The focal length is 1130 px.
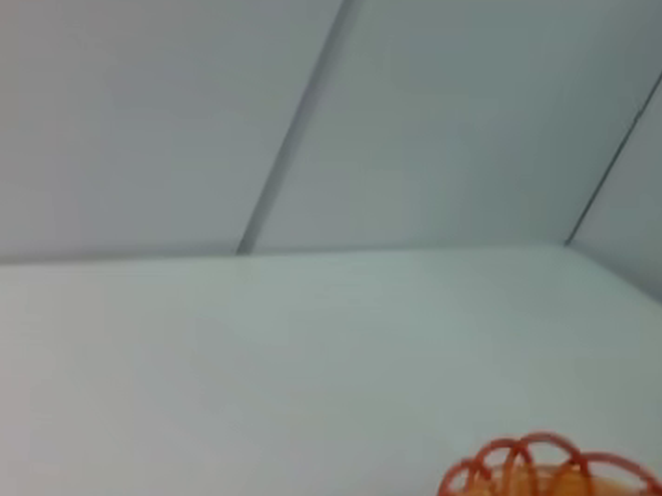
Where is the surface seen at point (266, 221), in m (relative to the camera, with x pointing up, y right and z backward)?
(0.014, -0.035, -0.612)

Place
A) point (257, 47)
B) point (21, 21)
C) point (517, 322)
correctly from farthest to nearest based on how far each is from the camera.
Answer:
1. point (517, 322)
2. point (257, 47)
3. point (21, 21)

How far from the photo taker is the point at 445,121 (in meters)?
0.683

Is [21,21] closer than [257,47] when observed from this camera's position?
Yes

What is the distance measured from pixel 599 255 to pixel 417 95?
33.0 centimetres

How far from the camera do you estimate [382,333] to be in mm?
592

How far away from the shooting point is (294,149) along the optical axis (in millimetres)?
593

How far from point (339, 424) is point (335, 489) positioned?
0.049 metres

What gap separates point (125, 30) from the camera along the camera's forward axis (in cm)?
47.1

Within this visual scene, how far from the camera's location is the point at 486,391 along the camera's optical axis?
22.90 inches

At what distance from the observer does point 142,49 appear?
483 mm

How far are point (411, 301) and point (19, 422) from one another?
0.299m

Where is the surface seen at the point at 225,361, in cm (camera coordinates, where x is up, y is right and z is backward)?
(-4.9, -4.5, -49.5)

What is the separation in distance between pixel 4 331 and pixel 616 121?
549mm

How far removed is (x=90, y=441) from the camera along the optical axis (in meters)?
0.404

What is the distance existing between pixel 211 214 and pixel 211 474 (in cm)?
18.9

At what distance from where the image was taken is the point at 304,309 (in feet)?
1.897

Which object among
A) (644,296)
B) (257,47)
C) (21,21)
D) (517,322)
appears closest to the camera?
(21,21)

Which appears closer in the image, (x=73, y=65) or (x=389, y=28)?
(x=73, y=65)

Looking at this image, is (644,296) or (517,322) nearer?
(517,322)

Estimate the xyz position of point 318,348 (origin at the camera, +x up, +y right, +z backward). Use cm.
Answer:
(-4.8, -0.6, -54.5)

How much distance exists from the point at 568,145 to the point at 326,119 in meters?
0.282

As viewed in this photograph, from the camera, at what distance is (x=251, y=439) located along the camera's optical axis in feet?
1.470
